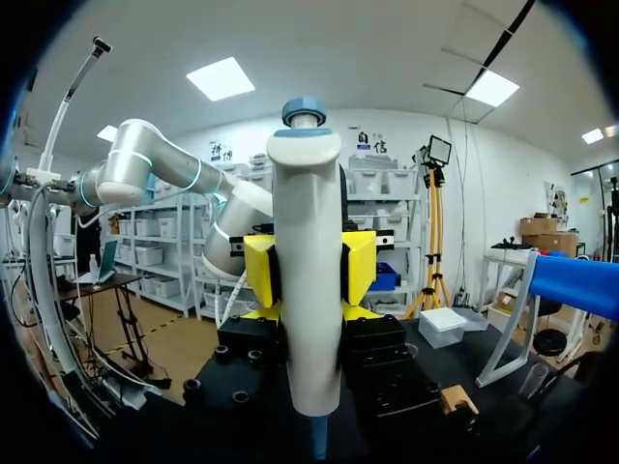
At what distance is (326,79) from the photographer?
176.6 cm

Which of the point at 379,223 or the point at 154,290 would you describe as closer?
the point at 379,223

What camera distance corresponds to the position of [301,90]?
1.966 metres

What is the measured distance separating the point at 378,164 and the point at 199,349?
2.694 metres

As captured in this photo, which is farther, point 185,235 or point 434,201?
point 185,235

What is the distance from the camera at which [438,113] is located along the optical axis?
2103mm

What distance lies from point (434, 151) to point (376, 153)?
0.932 meters

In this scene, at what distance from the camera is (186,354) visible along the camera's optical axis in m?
1.243

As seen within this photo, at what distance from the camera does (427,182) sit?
1675 mm

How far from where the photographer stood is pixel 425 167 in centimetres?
158.0

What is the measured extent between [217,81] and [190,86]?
0.373m

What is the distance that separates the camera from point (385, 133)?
2.241 meters

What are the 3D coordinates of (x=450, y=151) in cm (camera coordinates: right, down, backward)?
(121.3, -66.4, -142.6)

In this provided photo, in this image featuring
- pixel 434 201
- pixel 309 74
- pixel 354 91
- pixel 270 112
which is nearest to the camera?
pixel 434 201

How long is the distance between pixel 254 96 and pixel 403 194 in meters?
1.999

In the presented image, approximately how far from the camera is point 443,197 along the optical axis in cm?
211.5

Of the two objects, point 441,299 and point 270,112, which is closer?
point 441,299

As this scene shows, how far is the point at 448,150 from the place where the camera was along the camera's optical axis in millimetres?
1417

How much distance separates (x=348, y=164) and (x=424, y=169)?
0.907 meters

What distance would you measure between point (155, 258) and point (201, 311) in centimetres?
114.5

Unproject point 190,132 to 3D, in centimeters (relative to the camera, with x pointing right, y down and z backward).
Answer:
(-201.2, -151.7, -262.7)

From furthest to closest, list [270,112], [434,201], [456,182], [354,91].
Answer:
1. [270,112]
2. [456,182]
3. [354,91]
4. [434,201]

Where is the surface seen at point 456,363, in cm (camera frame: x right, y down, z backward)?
(33.3, 32.1, -30.1)
